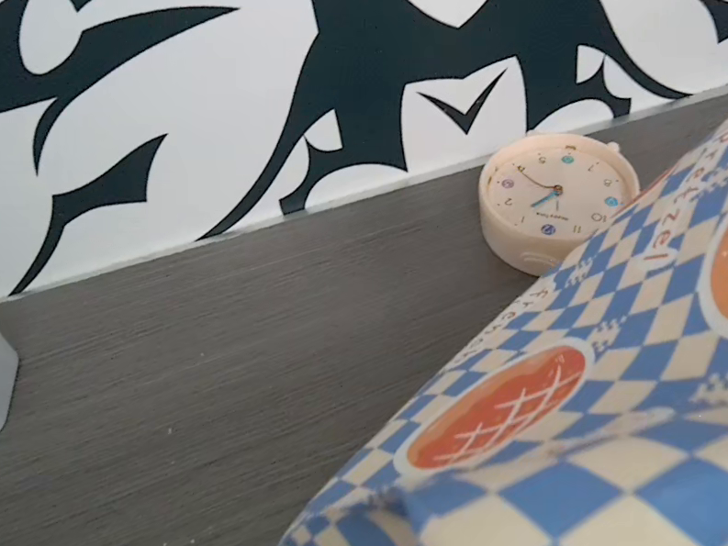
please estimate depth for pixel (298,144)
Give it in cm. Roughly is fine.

Looks like 53 cm.

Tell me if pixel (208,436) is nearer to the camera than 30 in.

yes

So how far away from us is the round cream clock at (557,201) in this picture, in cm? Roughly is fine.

That's 46 cm.

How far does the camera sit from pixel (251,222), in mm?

570 mm or so.

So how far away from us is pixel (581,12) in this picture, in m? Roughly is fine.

Maybe 0.52 m.

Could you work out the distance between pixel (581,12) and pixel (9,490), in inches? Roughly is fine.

The distance is about 21 in.

